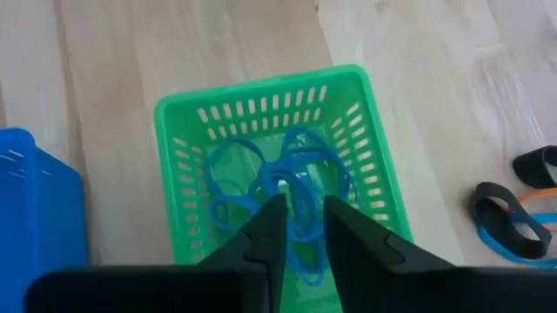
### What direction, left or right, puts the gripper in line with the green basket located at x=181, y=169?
left

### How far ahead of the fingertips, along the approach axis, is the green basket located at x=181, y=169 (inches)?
1.6 inches

